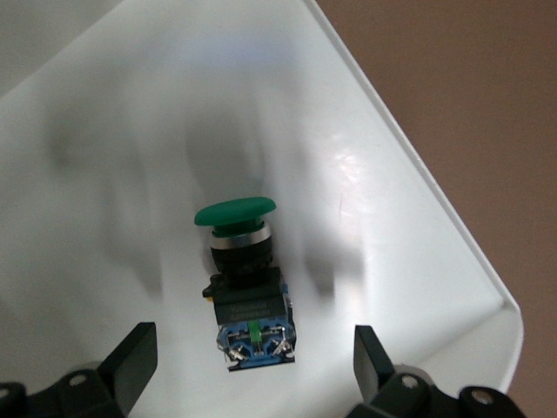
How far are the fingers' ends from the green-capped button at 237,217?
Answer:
57 millimeters
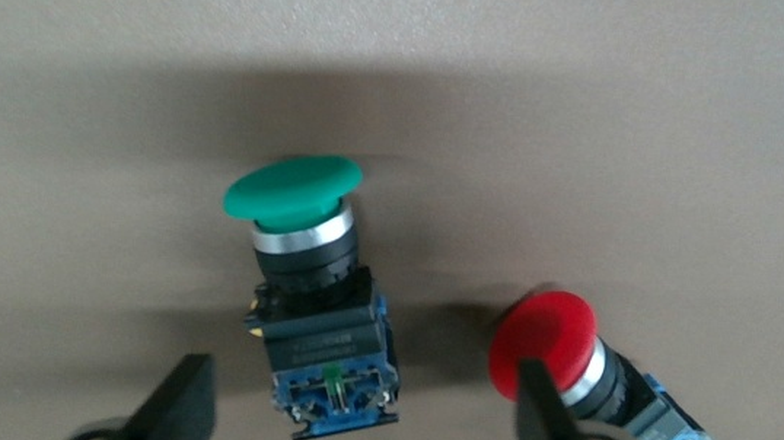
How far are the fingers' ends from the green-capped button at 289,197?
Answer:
58 millimeters
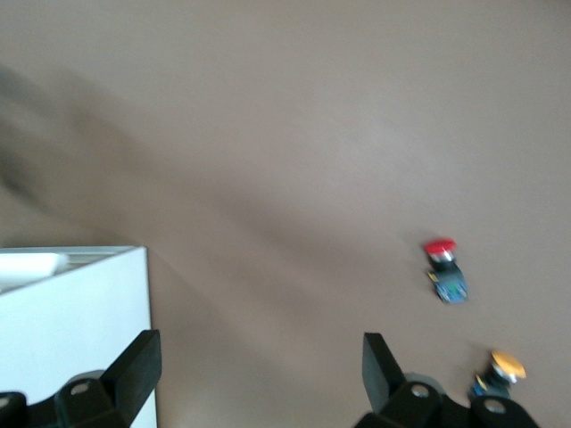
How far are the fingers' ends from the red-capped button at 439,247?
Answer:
345 millimeters
